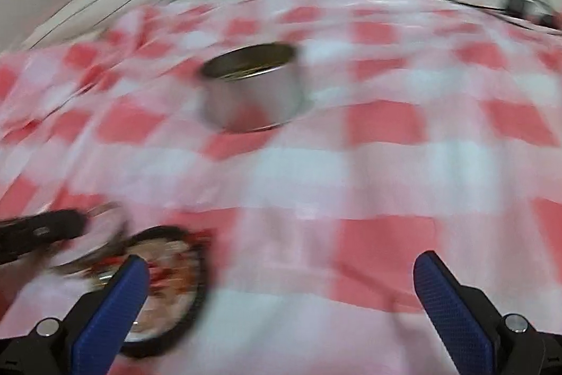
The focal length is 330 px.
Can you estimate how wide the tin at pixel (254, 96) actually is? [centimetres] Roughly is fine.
9 cm
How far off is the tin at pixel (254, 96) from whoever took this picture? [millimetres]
255 mm
